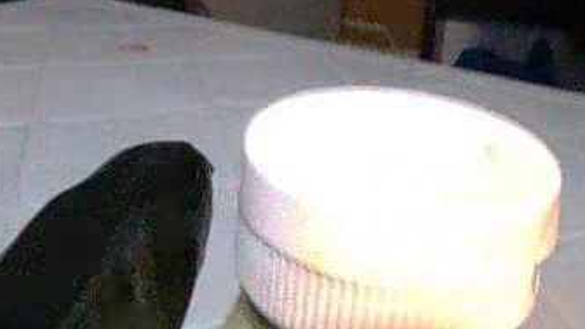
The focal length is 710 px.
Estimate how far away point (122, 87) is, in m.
0.494
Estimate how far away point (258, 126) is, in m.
0.094
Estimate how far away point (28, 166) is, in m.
0.370
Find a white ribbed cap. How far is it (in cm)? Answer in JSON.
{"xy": [397, 232], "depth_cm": 7.5}
